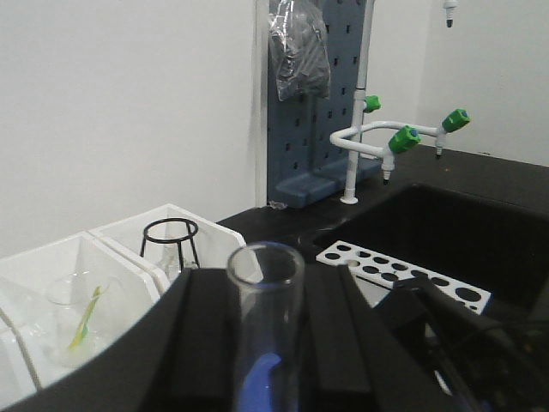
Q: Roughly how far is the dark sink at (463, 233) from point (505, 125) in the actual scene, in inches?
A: 21.7 in.
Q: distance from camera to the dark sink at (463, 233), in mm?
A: 1123 mm.
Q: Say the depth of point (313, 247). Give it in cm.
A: 85.4 cm.
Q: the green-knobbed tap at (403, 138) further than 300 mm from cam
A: Yes.
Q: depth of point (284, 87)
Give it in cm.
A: 88.7 cm.
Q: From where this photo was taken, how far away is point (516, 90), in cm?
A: 140.1 cm.
